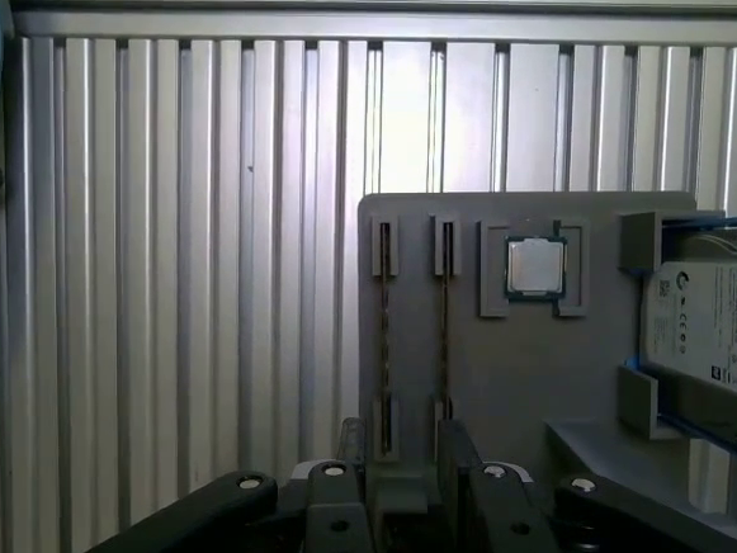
how far is it the grey tray at column 533, row 388 to the ram at column 384, row 338 97 mm
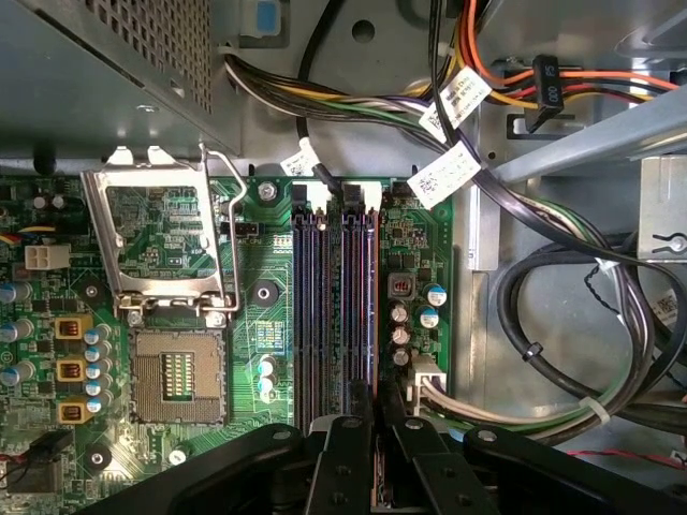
how far is it the surface at column 487, row 281 to the surface at column 545, row 334 39 mm
